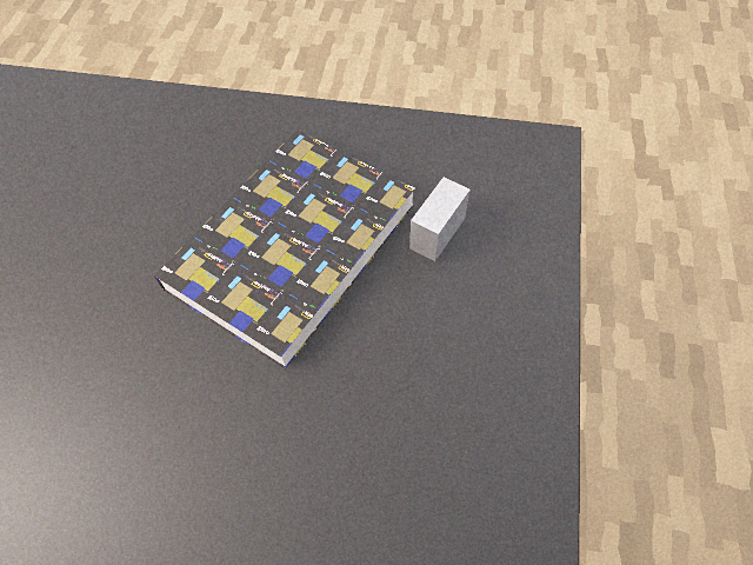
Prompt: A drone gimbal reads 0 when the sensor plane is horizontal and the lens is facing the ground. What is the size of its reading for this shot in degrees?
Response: 30

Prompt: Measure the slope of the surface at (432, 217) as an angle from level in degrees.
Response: 0

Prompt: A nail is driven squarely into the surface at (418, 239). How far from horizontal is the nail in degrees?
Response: 0

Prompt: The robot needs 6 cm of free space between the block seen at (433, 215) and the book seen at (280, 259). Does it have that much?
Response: No.

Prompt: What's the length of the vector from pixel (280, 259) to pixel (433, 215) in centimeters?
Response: 17

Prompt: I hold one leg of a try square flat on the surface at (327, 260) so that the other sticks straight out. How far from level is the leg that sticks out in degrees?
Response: 90

